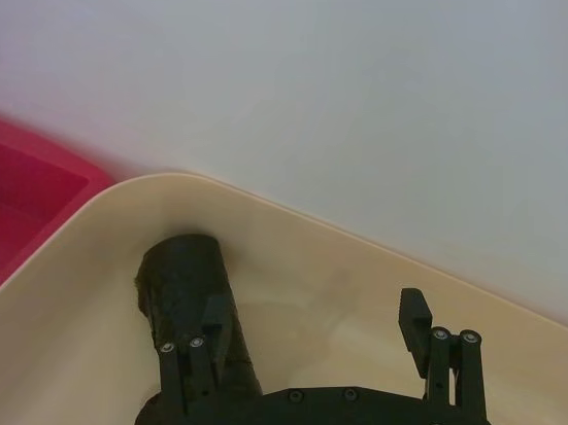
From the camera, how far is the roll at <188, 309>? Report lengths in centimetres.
About 20.8cm.
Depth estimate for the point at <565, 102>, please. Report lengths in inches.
About 5.6in.
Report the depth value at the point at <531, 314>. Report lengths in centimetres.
About 21.6cm.
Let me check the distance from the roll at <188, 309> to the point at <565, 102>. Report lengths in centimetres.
About 18.7cm.
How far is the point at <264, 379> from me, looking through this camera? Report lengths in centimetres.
About 24.4cm.
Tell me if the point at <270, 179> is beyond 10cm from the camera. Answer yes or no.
Yes.
